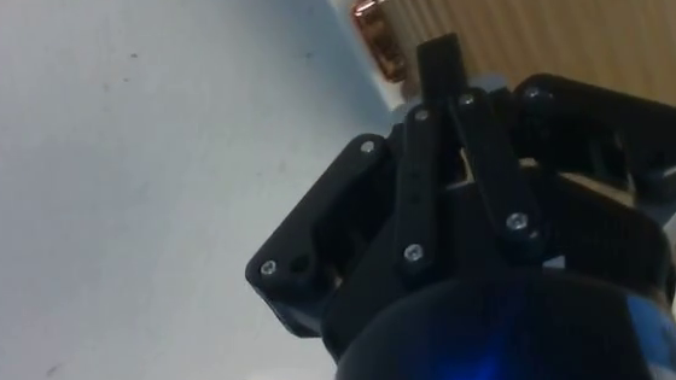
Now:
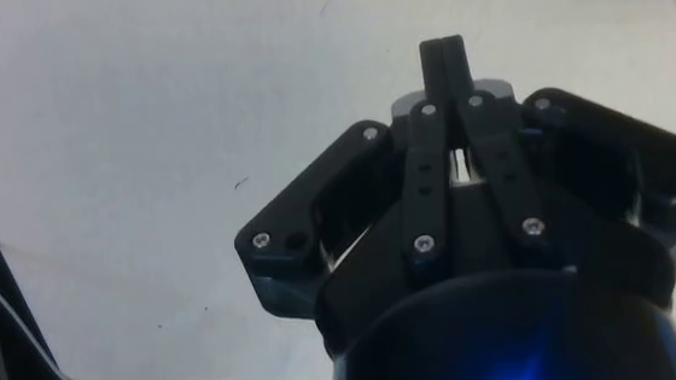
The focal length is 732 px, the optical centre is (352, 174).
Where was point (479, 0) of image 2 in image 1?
[281, 186]
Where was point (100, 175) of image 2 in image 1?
out of view
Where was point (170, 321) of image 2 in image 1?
out of view
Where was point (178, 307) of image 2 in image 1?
out of view
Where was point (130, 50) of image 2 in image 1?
out of view
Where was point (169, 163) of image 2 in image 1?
out of view
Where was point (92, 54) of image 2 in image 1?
out of view
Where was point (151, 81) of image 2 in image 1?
out of view
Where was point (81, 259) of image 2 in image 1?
out of view
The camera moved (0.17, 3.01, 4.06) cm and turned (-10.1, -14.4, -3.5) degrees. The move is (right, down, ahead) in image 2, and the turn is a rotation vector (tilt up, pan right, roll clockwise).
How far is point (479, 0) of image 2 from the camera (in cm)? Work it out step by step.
Same point in image 1: (281, 186)
Lens distortion: small
With the camera's turn undone = (281, 186) rotated by (10.1, 14.4, 3.5) degrees = (470, 56)
Parallax in y = 56 - 0 = 56 px
Pixels from centre = 56 - 174 = -118 px
Depth = (focal length · move down - pixels from centre · move ahead) / parallax = (732 · 3.01 - (-118) · 4.06) / 56 = (2203.32 - (-479.08)) / 56 = 2682.4 / 56 = 47.9 cm
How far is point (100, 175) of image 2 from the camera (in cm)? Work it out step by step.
Same point in image 1: out of view, so can't triangulate
Depth ≈ 59.7 cm
